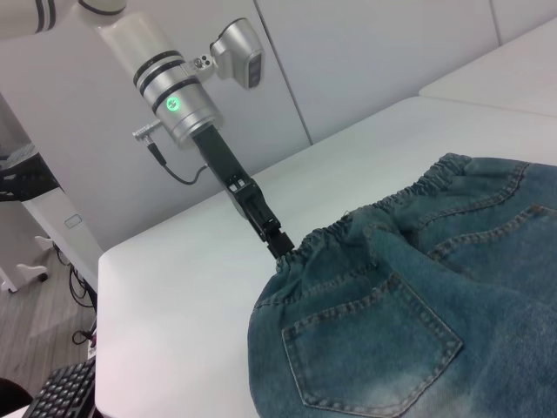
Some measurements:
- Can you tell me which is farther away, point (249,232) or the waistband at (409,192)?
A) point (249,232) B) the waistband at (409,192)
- A) point (249,232)
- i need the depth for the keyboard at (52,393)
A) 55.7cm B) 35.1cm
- A) 55.7cm
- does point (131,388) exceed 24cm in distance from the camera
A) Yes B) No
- A) Yes
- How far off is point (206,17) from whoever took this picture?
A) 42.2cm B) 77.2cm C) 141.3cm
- B) 77.2cm
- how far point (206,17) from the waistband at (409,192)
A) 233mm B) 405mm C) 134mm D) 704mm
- B) 405mm
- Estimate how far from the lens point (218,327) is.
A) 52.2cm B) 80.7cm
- A) 52.2cm
